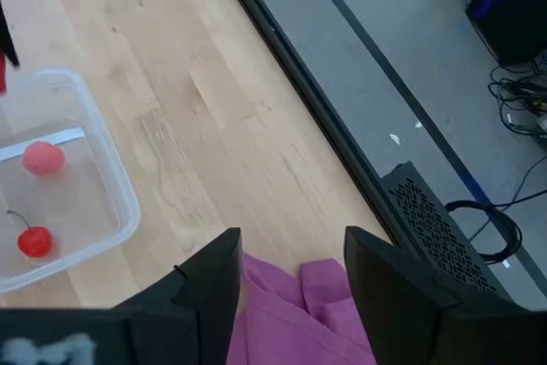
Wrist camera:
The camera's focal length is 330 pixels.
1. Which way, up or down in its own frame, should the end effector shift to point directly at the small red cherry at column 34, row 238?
down
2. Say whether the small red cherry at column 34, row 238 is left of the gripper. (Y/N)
Y
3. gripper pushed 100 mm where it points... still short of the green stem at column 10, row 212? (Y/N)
Y
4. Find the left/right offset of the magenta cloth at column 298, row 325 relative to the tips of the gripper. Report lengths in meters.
right: 0.020 m
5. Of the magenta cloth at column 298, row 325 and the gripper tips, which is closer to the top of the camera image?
the gripper tips
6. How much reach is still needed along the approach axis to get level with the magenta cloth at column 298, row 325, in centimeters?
11.8 cm
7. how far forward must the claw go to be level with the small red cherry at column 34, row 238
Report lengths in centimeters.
13.6 cm
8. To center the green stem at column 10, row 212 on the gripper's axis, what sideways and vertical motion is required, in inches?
left: 9.0 in, down: 2.6 in
